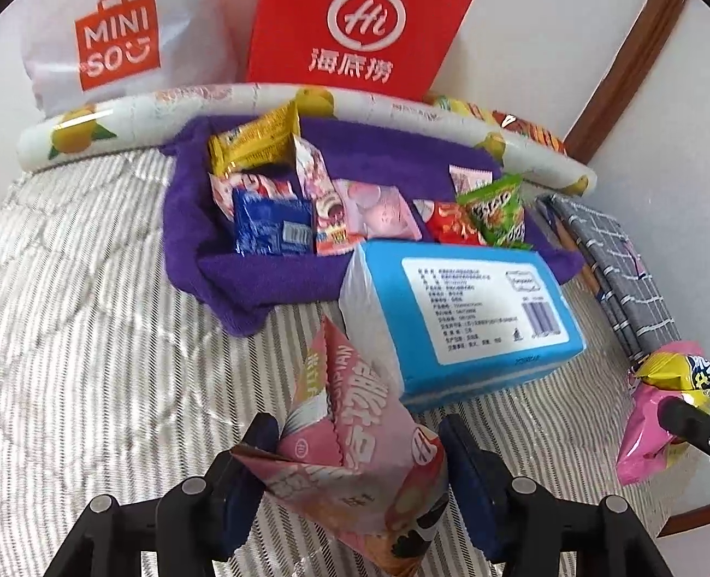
greater camera distance (the pink triangular snack packet at pixel (364, 419), the blue tissue pack at pixel (473, 310)) ... The blue tissue pack
greater camera distance (the lemon-print roll at pixel (109, 124), the purple towel at pixel (255, 277)) ... The lemon-print roll
greater camera distance (point (285, 196), point (289, 470)) ... Point (285, 196)
greater camera distance (point (126, 331), point (388, 207)) ... Point (388, 207)
greater camera distance (point (147, 510), point (558, 91)) ... Point (558, 91)
the pink triangular snack packet at pixel (364, 419) to the lemon-print roll at pixel (109, 124) straight line ... 34.9 cm
lens-to-point (597, 207) distance ... 61.4 cm
d(point (558, 91), the purple towel at pixel (255, 277)) ... 71.3 cm
